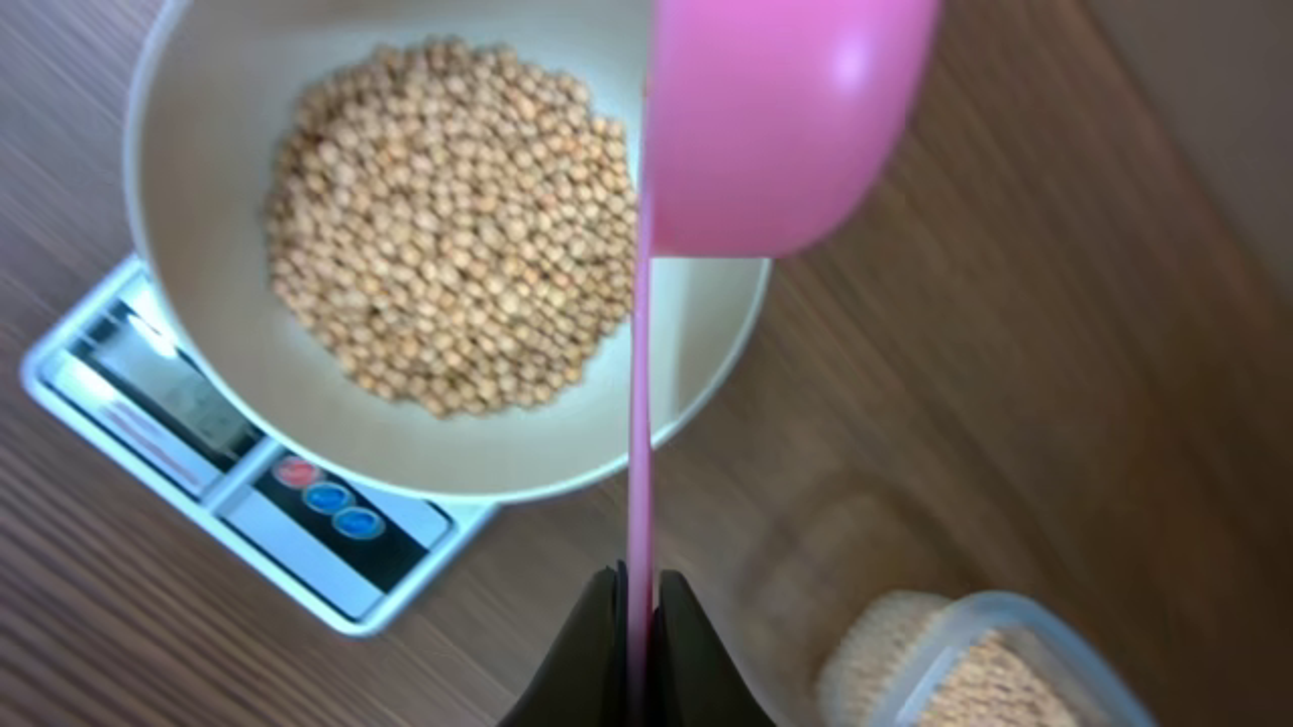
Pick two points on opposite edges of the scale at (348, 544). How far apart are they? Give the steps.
Physical size ~ 15.6 cm
Edge pixels: (59, 321), (432, 578)
Size in pixels = sqrt((432 - 59)**2 + (578 - 321)**2) = 453 px
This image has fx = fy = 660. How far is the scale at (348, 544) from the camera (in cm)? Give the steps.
Depth = focal length * physical size / size in pixels = 660 * 15.6 / 453 = 22.7 cm
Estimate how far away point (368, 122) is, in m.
0.205
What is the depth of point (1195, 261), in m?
0.393
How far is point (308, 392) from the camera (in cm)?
18.9
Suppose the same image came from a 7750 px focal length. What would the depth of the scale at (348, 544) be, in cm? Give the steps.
Depth = focal length * physical size / size in pixels = 7750 * 15.6 / 453 = 266.9 cm
